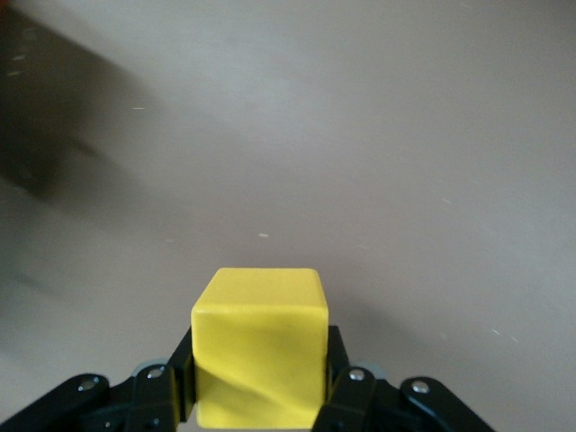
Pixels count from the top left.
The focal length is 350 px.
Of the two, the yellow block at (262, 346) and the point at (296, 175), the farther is the point at (296, 175).
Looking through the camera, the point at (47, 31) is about 36.2 cm away.
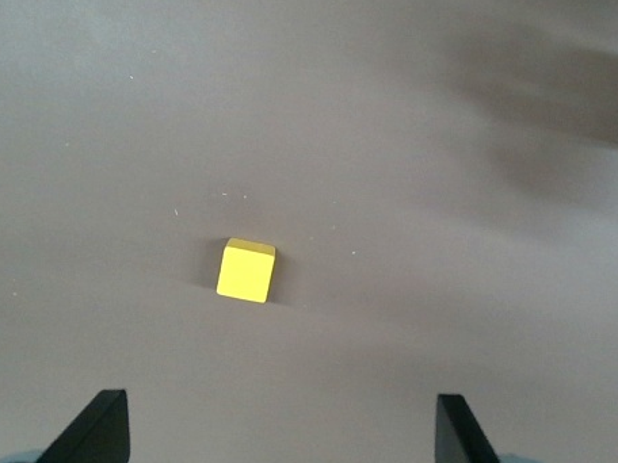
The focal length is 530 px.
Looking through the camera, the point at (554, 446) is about 61.9 cm away.
